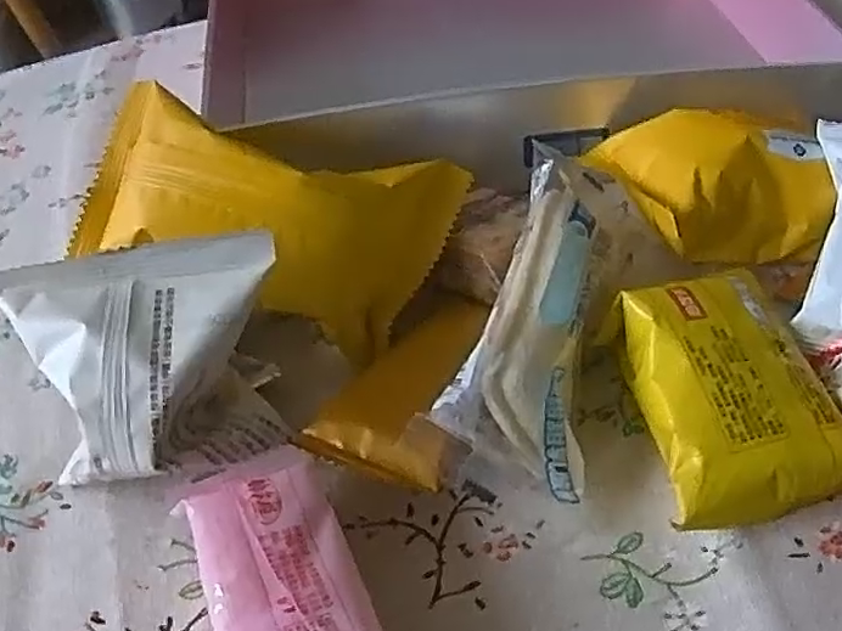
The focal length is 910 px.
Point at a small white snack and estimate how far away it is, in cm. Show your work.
Pixel: (136, 331)
Opposite edges: (127, 249), (168, 469)
Size in the image = sqrt((168 - 127)^2 + (469 - 249)^2) = 224 px
Actual size ≈ 5.9 cm
Depth = focal length * actual size / size in the image = 910 * 5.9 / 224 = 24.0 cm
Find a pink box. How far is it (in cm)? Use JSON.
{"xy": [454, 34], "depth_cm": 39.7}
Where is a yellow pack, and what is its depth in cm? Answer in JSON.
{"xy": [751, 435], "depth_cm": 21.0}
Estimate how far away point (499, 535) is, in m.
0.235
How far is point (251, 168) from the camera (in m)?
0.254
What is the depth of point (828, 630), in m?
0.194
